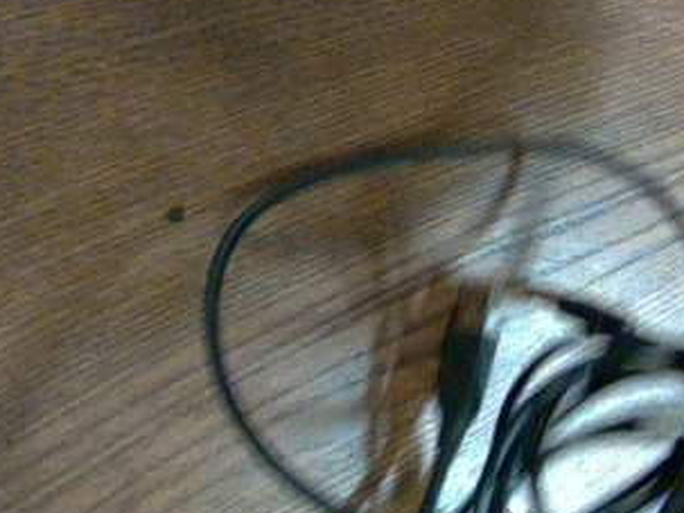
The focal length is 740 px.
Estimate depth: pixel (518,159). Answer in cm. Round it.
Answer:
21cm
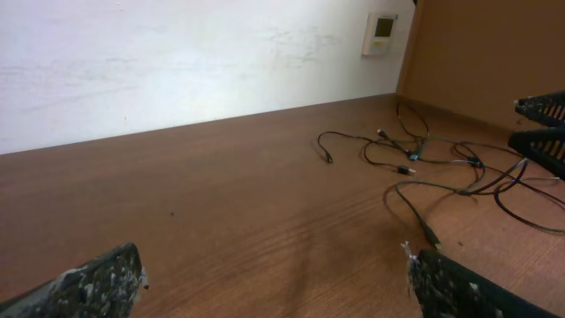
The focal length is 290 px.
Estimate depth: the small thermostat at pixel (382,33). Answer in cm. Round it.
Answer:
89cm
